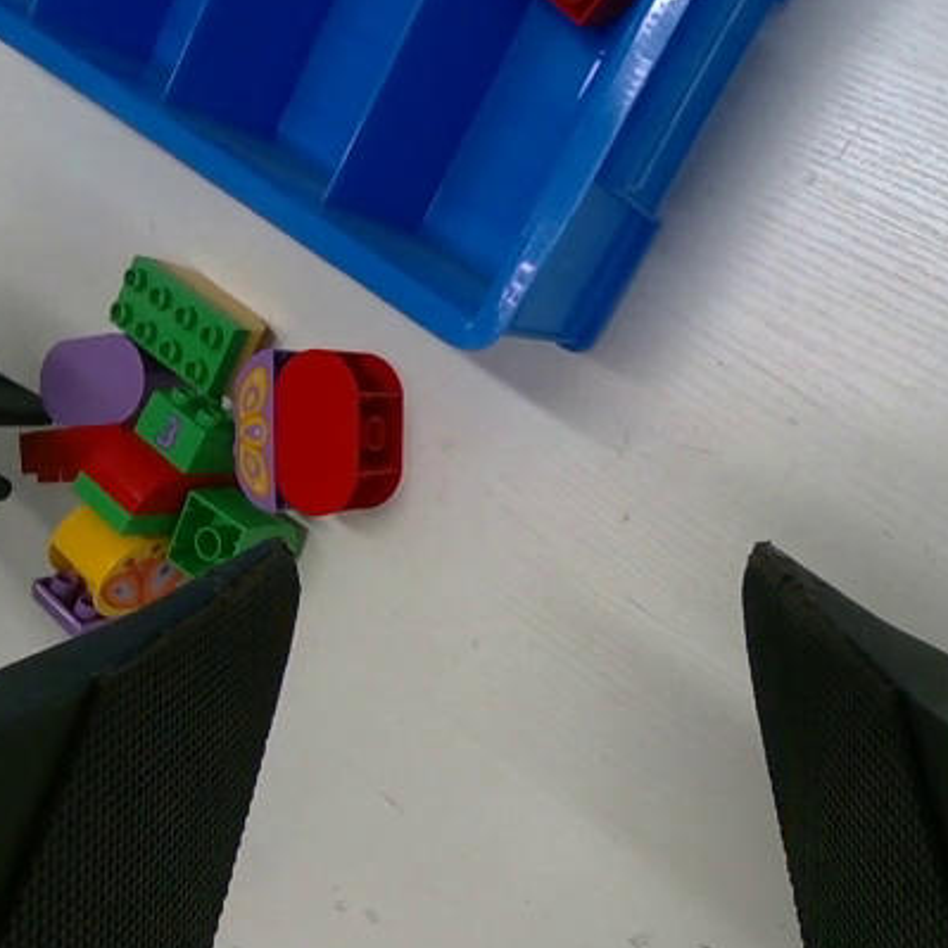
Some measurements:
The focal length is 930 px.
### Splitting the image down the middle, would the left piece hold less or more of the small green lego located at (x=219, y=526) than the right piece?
more

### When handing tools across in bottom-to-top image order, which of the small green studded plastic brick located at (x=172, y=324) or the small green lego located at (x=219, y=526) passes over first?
the small green lego

